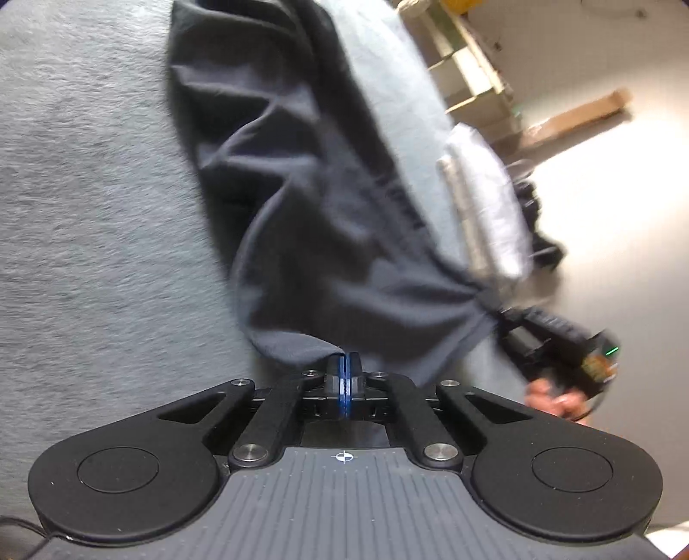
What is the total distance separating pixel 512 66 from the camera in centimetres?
125.1

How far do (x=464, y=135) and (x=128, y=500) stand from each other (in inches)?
22.57

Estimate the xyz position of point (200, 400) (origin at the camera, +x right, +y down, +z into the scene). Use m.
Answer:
(-0.043, 0.033, 0.082)

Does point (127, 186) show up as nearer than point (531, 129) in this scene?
Yes

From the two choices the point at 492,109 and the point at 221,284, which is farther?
the point at 492,109

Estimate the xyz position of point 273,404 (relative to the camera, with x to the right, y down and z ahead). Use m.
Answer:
(-0.020, 0.032, 0.083)

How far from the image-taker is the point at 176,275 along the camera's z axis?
15.2 cm

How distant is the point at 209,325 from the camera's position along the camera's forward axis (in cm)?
16.4

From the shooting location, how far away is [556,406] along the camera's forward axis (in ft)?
0.853

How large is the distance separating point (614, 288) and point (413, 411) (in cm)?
152.9

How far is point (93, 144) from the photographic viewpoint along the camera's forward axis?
0.391ft

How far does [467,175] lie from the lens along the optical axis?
1.535ft

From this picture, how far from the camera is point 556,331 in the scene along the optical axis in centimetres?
27.4

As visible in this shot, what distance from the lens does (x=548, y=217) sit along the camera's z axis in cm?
125.4

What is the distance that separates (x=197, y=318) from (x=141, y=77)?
6.35 inches

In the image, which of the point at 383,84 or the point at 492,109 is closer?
the point at 383,84

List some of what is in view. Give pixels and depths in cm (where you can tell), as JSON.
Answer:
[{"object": "grey fleece blanket", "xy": [95, 224], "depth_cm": 11.9}, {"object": "dark grey garment", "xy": [327, 224]}]

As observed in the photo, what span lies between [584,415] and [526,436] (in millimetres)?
300
